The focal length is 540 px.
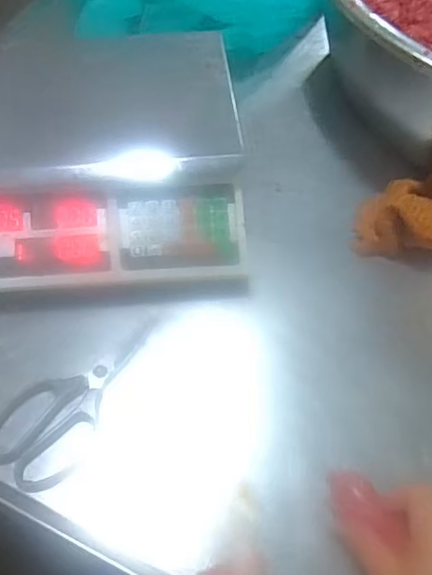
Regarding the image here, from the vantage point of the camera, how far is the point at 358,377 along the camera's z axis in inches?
22.51

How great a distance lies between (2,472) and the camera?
471 mm

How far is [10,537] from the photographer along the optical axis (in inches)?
41.97

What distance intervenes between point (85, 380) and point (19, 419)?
72 millimetres

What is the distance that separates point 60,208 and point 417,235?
37.5 cm

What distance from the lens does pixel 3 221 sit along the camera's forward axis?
554 mm

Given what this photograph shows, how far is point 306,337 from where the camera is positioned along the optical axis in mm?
591

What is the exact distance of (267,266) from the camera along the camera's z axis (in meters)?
0.610

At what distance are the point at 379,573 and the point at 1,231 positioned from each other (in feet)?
1.521

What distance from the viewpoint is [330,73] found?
2.610ft

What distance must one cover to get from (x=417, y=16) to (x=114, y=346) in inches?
22.09

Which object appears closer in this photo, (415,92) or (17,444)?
(17,444)

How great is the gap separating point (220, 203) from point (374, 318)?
20.5cm

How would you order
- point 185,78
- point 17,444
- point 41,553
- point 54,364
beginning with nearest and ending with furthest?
point 17,444, point 54,364, point 185,78, point 41,553

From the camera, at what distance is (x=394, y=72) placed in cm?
65.4

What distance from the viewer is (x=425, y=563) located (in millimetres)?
385

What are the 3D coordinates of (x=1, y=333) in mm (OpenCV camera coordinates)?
(-221, 47, 544)

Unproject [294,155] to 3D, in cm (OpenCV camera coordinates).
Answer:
(10.1, -17.1, 72.3)

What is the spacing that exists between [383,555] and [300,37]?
0.741 meters

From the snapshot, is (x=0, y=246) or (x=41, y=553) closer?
(x=0, y=246)

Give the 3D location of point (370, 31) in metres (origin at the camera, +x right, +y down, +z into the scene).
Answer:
(0.156, -0.259, 0.577)

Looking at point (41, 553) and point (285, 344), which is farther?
point (41, 553)

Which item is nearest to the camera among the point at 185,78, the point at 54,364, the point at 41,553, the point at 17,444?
the point at 17,444
